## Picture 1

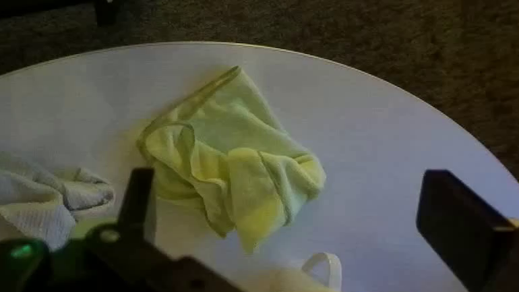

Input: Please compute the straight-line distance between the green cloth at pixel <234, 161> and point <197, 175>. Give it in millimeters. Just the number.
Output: 47
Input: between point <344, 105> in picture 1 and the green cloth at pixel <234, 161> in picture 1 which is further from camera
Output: point <344, 105> in picture 1
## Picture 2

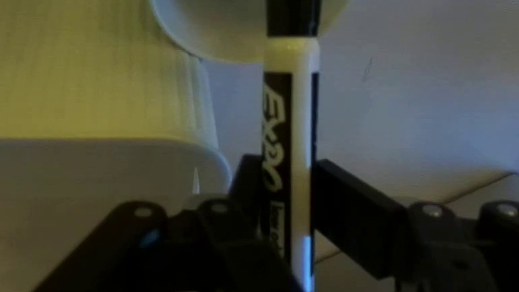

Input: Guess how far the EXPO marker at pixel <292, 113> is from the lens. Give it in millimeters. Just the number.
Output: 147
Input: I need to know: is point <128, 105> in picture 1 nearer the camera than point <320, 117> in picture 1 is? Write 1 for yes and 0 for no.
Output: 1
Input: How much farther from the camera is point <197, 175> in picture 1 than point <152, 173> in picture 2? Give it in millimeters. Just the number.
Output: 128
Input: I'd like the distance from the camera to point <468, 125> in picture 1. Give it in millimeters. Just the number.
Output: 1652
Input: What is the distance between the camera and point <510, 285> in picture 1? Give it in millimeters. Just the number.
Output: 99
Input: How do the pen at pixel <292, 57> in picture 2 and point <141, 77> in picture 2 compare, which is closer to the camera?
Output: pen at pixel <292, 57> in picture 2
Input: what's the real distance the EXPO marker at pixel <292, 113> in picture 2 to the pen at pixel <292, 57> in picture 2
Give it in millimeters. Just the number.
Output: 17
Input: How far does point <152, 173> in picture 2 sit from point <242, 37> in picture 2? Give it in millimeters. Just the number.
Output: 252
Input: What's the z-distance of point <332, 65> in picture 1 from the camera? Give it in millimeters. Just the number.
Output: 657
